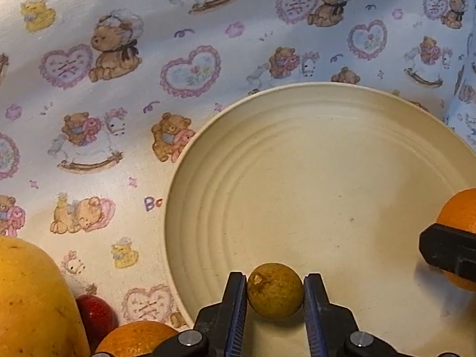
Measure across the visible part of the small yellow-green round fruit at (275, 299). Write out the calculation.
Real span ~ 2.5 cm
Opposite edges: (275, 262), (275, 322)
Span in pixels = 322 - 262 = 60 px
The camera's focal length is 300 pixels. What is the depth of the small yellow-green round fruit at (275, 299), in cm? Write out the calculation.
Depth = focal length * real span / span in pixels = 300 * 2.5 / 60 = 12.5 cm
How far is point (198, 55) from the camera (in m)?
0.149
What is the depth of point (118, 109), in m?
0.148
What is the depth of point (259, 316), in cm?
13.1
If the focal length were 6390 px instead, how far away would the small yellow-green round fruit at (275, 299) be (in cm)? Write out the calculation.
Depth = focal length * real span / span in pixels = 6390 * 2.5 / 60 = 266.2 cm
